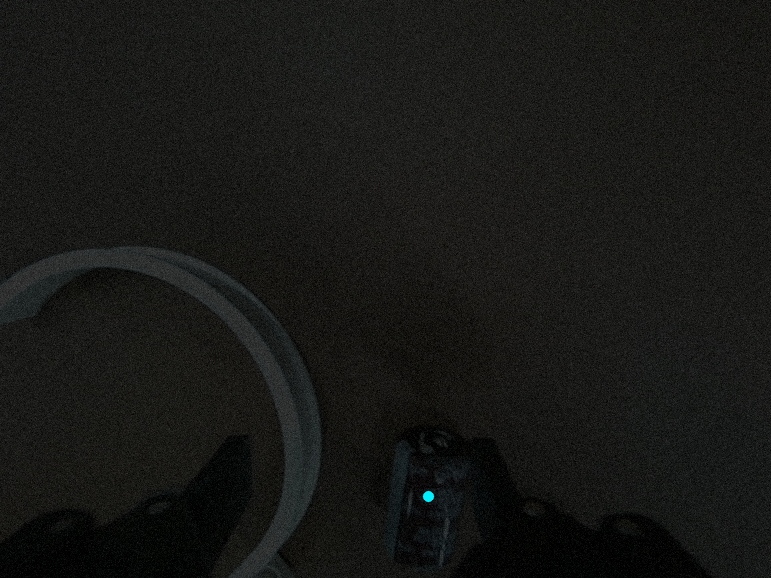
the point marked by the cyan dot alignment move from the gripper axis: 2.5 cm right / 1.3 cm down
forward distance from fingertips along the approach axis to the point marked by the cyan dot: 0.6 cm
